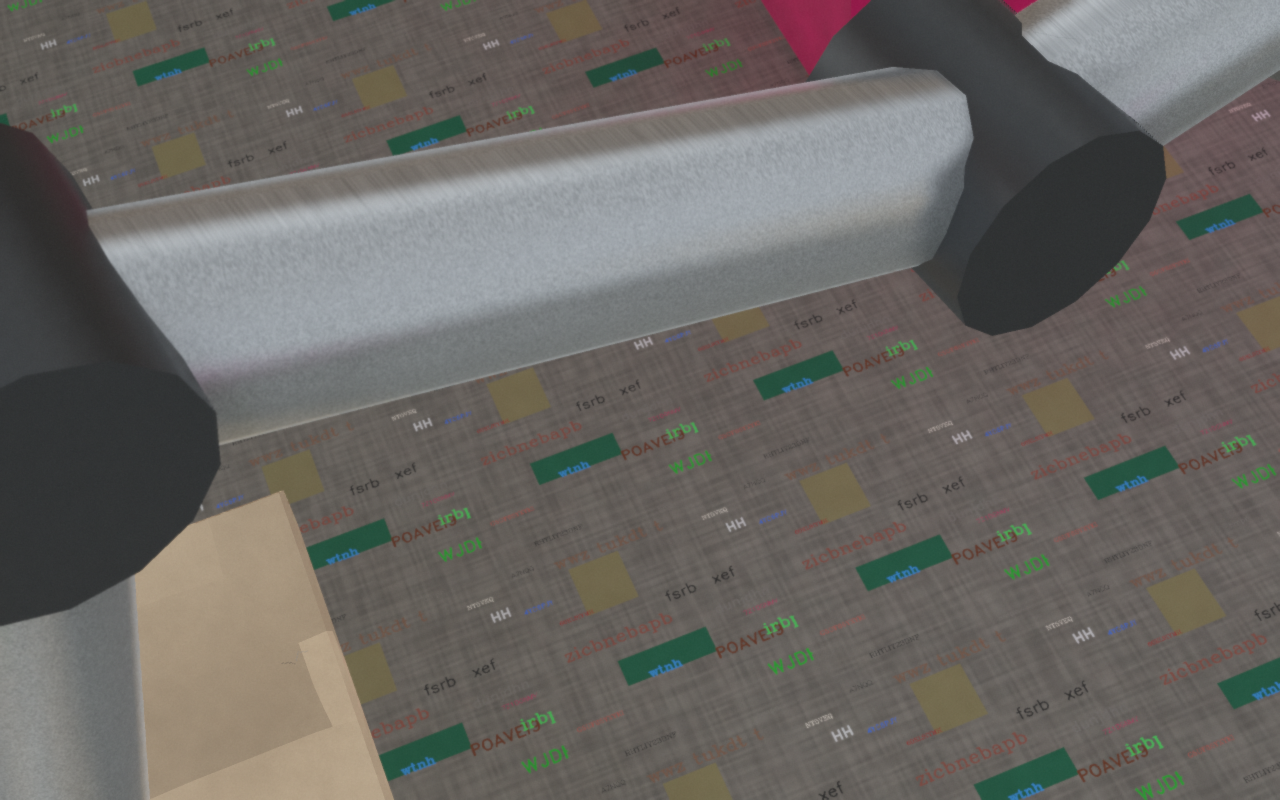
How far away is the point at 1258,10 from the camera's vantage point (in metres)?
0.416

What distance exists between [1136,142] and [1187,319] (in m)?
1.333

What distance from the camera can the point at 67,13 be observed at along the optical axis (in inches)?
79.77

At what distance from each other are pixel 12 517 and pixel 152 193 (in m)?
1.636

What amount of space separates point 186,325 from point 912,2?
186 mm

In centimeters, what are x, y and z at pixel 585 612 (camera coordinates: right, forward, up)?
(-4.3, 157.0, -16.8)

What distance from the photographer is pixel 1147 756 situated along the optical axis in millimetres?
1460

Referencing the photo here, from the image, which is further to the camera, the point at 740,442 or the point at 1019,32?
the point at 740,442

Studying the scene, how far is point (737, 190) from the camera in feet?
1.202

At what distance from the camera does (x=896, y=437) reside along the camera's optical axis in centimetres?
164.1

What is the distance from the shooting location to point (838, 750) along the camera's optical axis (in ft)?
4.867

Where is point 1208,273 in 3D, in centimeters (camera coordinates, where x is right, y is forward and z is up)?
(48.9, 171.2, 10.9)

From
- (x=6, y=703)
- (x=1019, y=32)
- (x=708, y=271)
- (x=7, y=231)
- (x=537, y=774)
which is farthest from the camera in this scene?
(x=537, y=774)

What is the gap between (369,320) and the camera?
324 millimetres

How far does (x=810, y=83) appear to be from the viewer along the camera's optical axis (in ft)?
1.313

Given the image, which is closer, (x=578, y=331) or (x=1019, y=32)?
(x=578, y=331)

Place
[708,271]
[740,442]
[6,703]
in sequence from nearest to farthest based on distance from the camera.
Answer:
[6,703], [708,271], [740,442]

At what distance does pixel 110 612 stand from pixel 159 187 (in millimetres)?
1595

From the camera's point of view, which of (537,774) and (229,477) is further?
(229,477)

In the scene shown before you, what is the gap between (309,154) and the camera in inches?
74.15

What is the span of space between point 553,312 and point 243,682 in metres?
0.433

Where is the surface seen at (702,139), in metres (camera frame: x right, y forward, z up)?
(0.012, 0.368, 0.048)

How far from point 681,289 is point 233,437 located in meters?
0.088
